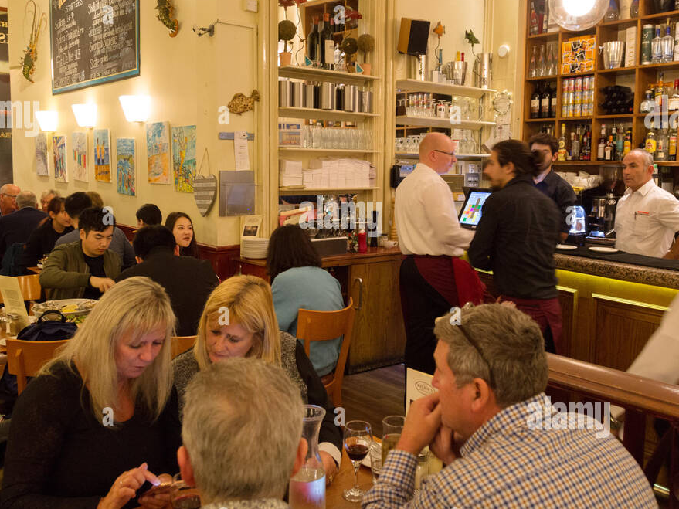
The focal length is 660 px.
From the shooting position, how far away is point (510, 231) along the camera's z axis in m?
3.89

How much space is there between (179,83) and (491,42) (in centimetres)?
348

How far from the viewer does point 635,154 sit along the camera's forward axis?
4885mm

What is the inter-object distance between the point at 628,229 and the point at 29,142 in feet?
25.1

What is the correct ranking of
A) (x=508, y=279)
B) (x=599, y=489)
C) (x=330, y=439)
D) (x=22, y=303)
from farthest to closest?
1. (x=508, y=279)
2. (x=22, y=303)
3. (x=330, y=439)
4. (x=599, y=489)

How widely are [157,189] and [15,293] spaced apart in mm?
2932

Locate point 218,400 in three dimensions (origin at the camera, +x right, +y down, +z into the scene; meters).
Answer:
(-0.22, 0.27, 1.20)

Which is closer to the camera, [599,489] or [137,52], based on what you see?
[599,489]

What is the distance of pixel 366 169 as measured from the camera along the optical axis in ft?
19.9

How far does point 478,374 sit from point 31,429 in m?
1.18

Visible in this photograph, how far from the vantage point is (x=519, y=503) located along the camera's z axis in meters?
1.21

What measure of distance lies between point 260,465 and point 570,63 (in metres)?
6.54

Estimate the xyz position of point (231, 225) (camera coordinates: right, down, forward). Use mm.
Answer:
(-869, -230, 5278)

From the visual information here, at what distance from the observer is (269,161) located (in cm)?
539

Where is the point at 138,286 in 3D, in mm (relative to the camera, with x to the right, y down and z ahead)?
(-603, 97, 1971)

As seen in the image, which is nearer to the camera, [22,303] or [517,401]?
[517,401]

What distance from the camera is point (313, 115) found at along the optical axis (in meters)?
5.79

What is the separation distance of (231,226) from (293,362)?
3.03 m

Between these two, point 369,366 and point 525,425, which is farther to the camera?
point 369,366

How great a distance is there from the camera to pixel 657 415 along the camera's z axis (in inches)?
65.4

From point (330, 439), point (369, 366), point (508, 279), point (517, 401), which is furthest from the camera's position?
point (369, 366)

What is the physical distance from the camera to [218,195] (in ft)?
17.1

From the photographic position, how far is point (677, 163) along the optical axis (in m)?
6.04
